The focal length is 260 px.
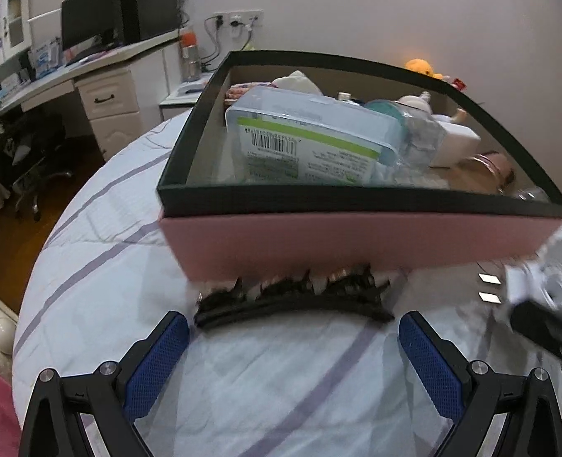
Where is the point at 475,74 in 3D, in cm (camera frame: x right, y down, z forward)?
(101.8, -84.2, 87.3)

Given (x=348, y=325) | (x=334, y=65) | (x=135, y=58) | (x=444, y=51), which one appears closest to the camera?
(x=348, y=325)

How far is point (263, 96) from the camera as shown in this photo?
4.81 inches

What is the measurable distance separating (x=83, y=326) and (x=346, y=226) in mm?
140

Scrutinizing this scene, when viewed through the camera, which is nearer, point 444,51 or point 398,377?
point 398,377

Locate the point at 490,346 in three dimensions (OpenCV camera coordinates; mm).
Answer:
(122, 68, 100)

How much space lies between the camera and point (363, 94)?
26.7 centimetres

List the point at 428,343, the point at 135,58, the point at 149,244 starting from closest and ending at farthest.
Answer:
the point at 428,343 → the point at 149,244 → the point at 135,58

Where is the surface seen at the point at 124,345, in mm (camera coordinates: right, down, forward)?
(-75, 55, 96)

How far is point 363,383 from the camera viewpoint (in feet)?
0.305

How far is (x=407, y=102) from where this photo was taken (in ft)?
0.676

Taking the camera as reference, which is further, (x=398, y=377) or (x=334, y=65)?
(x=334, y=65)

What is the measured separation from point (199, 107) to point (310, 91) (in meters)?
0.084

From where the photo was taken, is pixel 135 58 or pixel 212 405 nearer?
pixel 212 405

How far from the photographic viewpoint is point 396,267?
4.91 inches

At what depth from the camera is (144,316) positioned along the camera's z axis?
107mm

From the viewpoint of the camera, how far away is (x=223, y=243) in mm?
101

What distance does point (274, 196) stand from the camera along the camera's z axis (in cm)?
8.7

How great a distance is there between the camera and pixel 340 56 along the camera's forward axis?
0.237 metres

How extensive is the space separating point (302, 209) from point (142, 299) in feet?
0.299

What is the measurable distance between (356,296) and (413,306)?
36 mm

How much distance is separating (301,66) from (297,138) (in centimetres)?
18.8

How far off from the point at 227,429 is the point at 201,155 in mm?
135
